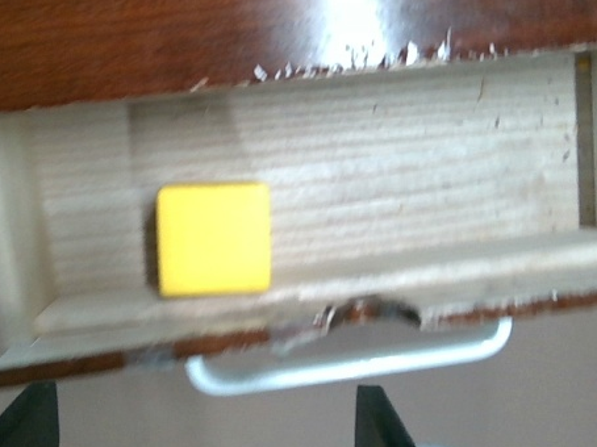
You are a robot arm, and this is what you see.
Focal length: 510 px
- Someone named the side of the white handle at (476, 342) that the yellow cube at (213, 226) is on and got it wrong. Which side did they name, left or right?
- Right.
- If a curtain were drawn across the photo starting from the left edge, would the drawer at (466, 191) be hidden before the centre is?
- No.
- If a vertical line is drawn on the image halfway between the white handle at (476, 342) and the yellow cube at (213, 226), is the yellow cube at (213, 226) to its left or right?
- Left.
